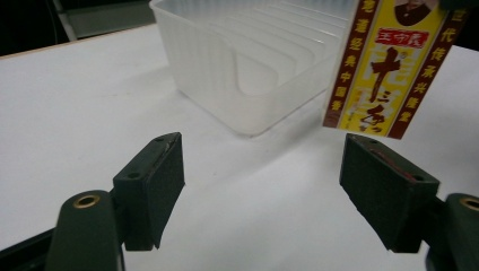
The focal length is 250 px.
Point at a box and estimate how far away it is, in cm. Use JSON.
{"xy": [405, 32], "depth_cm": 14.6}
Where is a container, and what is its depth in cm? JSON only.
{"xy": [253, 49], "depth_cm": 34.9}
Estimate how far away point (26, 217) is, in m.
0.170
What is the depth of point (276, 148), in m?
0.223
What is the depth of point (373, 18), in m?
0.147
